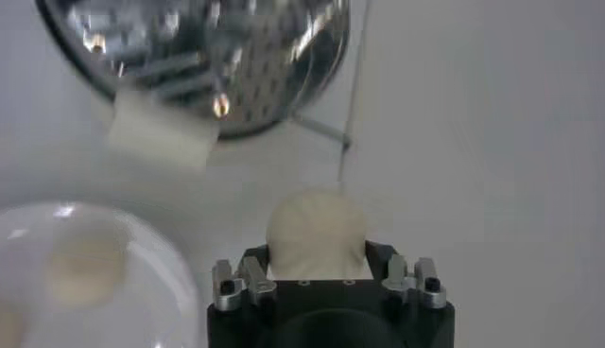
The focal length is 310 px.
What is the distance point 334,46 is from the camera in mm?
356

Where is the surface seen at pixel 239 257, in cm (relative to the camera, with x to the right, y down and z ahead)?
(-10.1, 12.0, 48.0)

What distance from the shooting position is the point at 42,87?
14.89 inches

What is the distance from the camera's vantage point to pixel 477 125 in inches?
20.73

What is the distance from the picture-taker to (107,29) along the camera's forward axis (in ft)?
0.95

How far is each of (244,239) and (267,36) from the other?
0.961 feet

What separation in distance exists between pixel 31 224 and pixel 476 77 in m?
0.68

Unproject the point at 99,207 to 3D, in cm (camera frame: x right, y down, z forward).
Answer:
(-24.8, 3.4, 37.4)

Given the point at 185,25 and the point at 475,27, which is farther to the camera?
the point at 475,27

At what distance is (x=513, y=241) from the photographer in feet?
1.69

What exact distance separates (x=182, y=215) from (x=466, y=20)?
589 millimetres

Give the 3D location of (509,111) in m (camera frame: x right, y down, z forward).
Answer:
(0.356, -0.120, 0.539)

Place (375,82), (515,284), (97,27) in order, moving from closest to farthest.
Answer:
1. (97,27)
2. (515,284)
3. (375,82)

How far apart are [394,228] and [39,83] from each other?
522 mm

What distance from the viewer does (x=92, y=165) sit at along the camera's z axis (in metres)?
0.40

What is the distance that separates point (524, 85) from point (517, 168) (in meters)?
0.15

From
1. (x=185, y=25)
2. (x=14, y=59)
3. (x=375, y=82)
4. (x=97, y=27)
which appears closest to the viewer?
(x=97, y=27)

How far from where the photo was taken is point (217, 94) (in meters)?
0.34

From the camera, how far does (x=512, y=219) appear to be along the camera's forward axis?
0.52 metres

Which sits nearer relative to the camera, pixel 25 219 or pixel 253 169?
pixel 25 219

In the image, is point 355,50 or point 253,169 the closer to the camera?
point 253,169

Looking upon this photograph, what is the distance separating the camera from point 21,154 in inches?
14.23

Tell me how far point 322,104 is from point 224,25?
277 mm
